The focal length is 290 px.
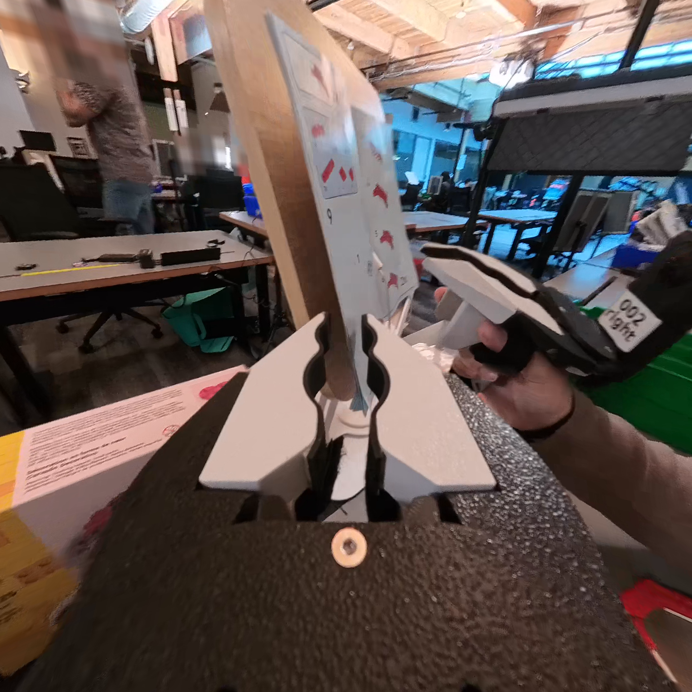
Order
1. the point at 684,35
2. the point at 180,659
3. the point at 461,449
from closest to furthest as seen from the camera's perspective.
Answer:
the point at 180,659 → the point at 461,449 → the point at 684,35

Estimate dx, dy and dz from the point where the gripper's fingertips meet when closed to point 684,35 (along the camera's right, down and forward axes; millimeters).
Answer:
(4414, -4041, 3636)

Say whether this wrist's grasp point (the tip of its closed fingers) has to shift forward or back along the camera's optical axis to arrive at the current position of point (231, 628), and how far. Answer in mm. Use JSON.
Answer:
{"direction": "back", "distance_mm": 111}

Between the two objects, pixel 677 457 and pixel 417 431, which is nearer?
pixel 417 431

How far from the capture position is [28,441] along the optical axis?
175 mm

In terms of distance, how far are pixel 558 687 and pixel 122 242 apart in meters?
2.02

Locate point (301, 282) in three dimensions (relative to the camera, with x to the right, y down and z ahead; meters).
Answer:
(-0.021, -0.031, 0.141)

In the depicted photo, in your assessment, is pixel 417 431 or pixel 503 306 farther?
pixel 503 306

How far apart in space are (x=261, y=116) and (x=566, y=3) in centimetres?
720.9

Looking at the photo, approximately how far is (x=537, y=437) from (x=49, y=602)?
357 millimetres

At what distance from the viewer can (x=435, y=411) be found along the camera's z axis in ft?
0.27

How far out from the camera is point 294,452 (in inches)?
2.74

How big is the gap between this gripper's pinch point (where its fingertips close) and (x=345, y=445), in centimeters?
25.0

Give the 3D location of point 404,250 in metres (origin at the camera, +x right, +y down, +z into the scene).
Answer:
(0.063, -0.104, 0.316)

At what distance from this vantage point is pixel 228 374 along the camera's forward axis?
248 mm

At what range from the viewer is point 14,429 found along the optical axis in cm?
127.7

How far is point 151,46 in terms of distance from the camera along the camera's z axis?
4.87 meters

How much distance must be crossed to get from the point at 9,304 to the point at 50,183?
1255 millimetres

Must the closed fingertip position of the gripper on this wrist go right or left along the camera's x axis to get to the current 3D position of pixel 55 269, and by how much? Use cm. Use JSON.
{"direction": "left", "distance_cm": 114.3}

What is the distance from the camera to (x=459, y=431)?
0.247ft

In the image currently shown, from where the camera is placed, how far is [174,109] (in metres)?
4.98

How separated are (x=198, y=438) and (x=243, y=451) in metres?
0.01

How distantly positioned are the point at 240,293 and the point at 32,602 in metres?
1.80

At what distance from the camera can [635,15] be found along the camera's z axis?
12.820ft

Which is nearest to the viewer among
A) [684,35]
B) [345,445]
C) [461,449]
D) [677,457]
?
[461,449]

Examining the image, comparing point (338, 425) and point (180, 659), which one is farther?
point (338, 425)

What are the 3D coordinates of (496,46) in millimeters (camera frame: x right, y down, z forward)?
(2589, -5157, 4996)
